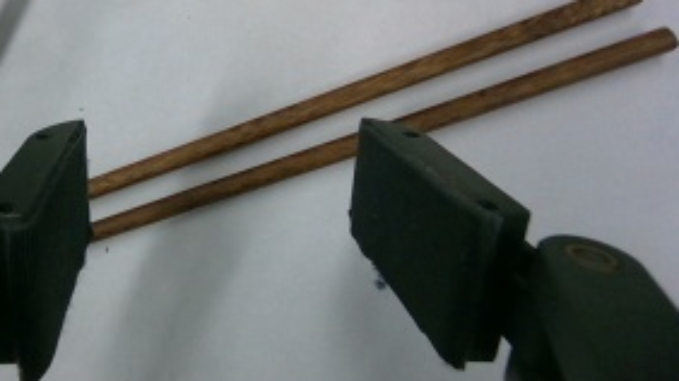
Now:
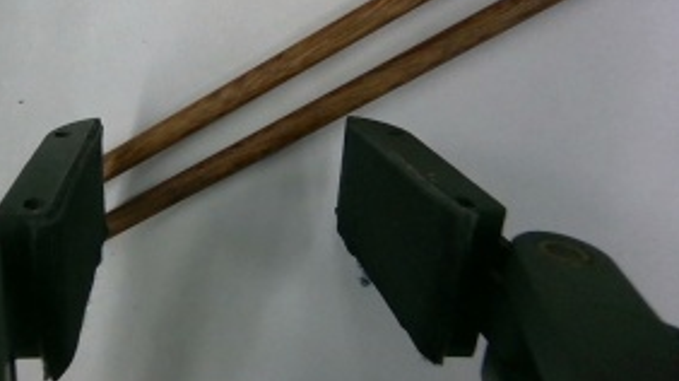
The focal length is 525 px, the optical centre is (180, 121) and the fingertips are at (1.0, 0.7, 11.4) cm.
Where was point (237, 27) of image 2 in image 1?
[262, 80]
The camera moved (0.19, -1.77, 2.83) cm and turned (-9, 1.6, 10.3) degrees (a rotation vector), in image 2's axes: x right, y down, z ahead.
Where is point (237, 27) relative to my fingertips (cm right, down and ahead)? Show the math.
Match in image 1: (262, 80)
Lens distortion: small
Without the rotation = (262, 80) rotated by (9, -1.6, -10.3) degrees = (233, -17)
Shift in y = -17 - 27 = -44 px
Pixels from centre = -17 - 121 = -138 px
Depth = (focal length · move down - pixels from centre · move ahead) / shift = (525 · (-1.77) - (-138) · 2.83) / (-44) = (-929.25 - (-390.54)) / (-44) = -538.71 / (-44) = 12.2 cm
Right of the camera = (x - centre x) · depth / focal length = (237 - 180) · 12.2 / 525 = 1.3 cm
Down from the camera = (y - centre y) · depth / focal length = (27 - 121) · 12.2 / 525 = -2.2 cm
From the fingertips = (right, down, depth) - fingertips = (1.3, -2.2, 12.2) - (1.0, 0.7, 11.4) = (0.3, -2.9, 0.8) cm
Would the fingertips close on that exact spot? no
